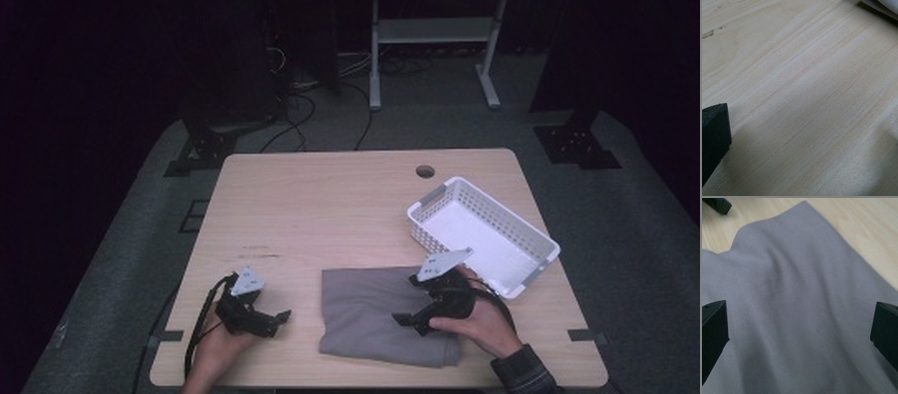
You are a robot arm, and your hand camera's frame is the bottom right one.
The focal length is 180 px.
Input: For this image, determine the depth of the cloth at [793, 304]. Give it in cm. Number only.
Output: 14.4
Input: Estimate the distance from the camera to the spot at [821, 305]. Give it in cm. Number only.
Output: 15.0
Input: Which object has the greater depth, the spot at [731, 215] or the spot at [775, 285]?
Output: spot at [731, 215]
